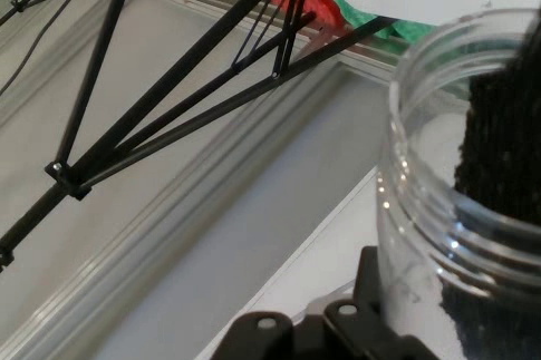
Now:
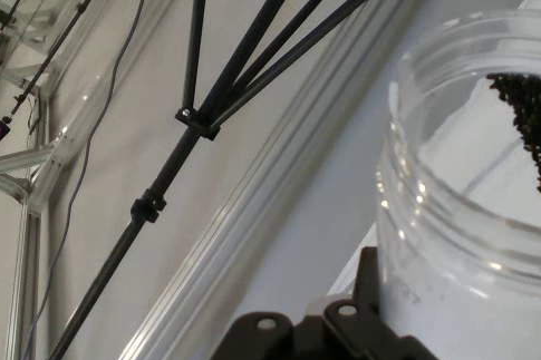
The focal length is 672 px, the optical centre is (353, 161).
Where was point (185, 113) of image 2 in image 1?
[56, 167]
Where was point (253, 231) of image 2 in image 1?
[107, 302]
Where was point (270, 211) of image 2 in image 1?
[130, 283]
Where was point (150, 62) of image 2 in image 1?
[43, 103]
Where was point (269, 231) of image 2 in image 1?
[124, 305]
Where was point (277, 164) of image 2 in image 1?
[148, 235]
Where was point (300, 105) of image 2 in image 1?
[186, 179]
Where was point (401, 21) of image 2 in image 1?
[302, 116]
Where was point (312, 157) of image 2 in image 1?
[187, 234]
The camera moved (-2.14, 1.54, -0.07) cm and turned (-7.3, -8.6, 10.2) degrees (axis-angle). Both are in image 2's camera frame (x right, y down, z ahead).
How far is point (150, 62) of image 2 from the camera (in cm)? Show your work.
In image 1: (43, 103)
Lens distortion: small
Without the rotation = (43, 103) rotated by (7.3, 8.6, -10.2) degrees = (142, 67)
Parallax in x = 142 − 150 = -8 px, too small to triangulate
Estimated depth ≈ 277.4 cm
